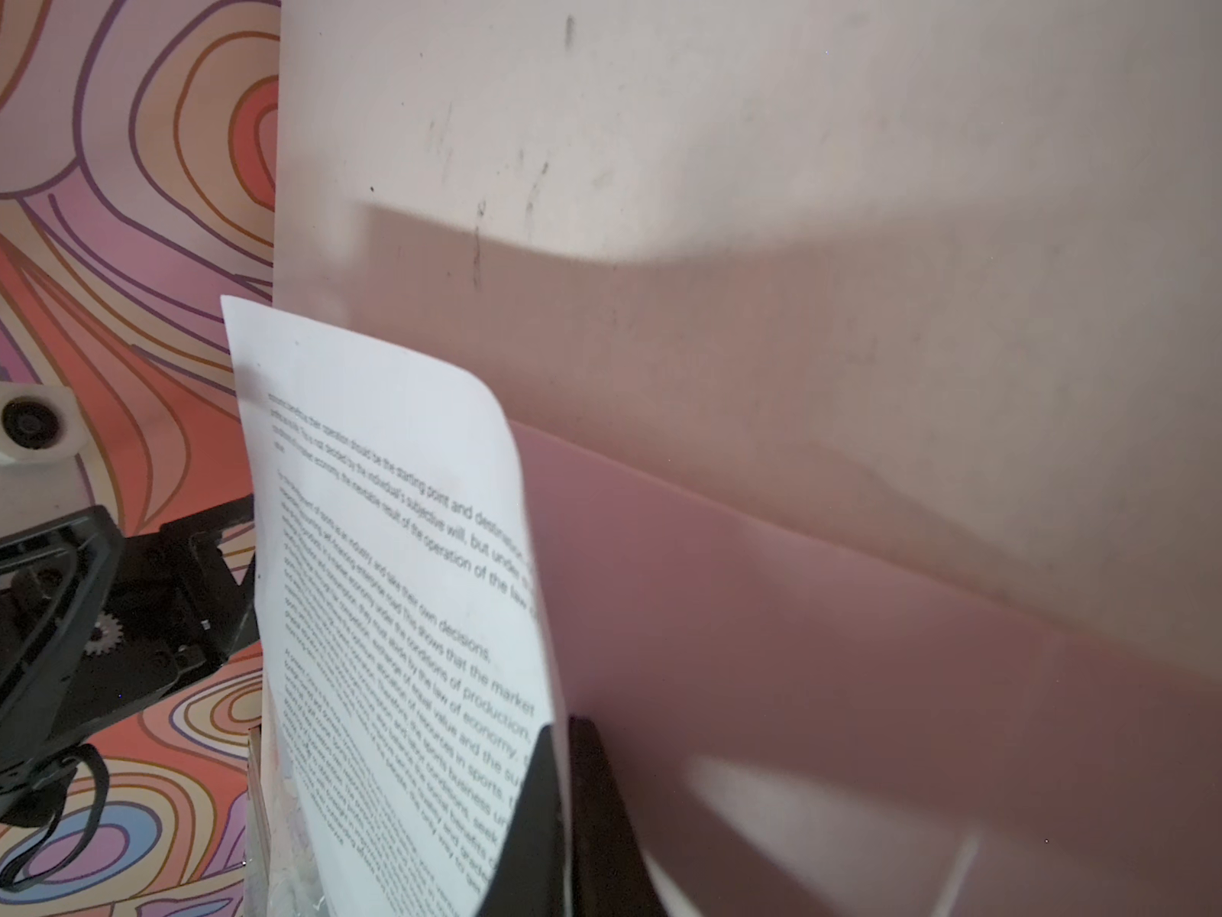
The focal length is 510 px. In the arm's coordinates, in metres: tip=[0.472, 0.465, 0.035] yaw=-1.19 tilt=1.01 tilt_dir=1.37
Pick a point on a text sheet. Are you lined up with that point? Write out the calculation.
Text sheet: at (395, 556)
Where the gripper would land if it went straight down: (614, 727)
Error right in the image ≈ -0.061 m
Error up in the image ≈ 0.026 m
Image right, in the arm's axes = (cos(yaw), sin(yaw)) = (cos(-1.19), sin(-1.19)) = (0.372, -0.928)
Image up, in the arm's axes = (-sin(yaw), cos(yaw)) = (0.928, 0.372)
Move = error right × image right + error up × image up = -0.061 × (0.372, -0.928) + 0.026 × (0.928, 0.372) = (0.001, 0.066) m
New position = tip + move = (0.472, 0.465) + (0.001, 0.066) = (0.473, 0.531) m
Distance to move = √(0.001² + 0.066²) = 0.066 m
Lined up (within 0.02 m)? 0.066 ≥ 0.02, so no
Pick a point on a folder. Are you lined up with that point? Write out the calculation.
Folder: at (847, 675)
Where the gripper would land if it went straight down: (614, 727)
Error right in the image ≈ 0.046 m
Error up in the image ≈ 0.023 m
Image right, in the arm's axes = (cos(yaw), sin(yaw)) = (cos(-1.19), sin(-1.19)) = (0.372, -0.928)
Image up, in the arm's axes = (-sin(yaw), cos(yaw)) = (0.928, 0.372)
Move = error right × image right + error up × image up = 0.046 × (0.372, -0.928) + 0.023 × (0.928, 0.372) = (0.038, -0.034) m
New position = tip + move = (0.472, 0.465) + (0.038, -0.034) = (0.510, 0.431) m
Distance to move = √(0.038² + (-0.034)²) = 0.051 m
Lined up (within 0.02 m)? 0.051 ≥ 0.02, so no
